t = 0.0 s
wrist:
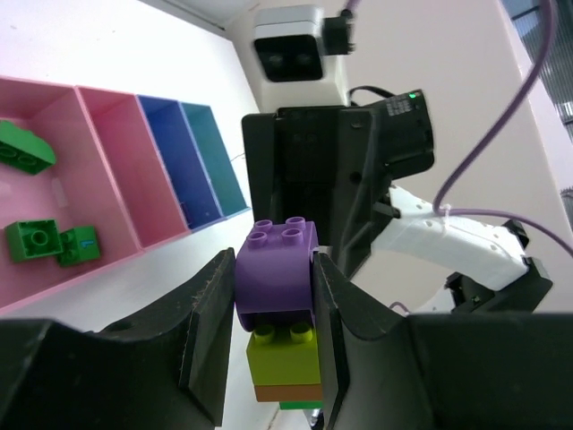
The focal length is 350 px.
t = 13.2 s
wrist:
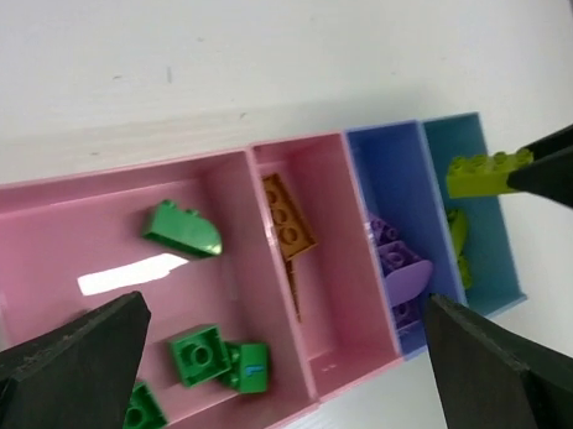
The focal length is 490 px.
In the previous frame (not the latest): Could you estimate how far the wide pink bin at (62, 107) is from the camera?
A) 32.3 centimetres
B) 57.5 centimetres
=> A
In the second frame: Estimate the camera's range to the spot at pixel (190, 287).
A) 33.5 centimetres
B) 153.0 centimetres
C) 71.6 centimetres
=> A
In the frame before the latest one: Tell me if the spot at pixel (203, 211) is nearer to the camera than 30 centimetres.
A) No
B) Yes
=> A
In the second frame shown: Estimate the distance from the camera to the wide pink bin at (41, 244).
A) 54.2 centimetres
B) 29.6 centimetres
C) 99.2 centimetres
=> B
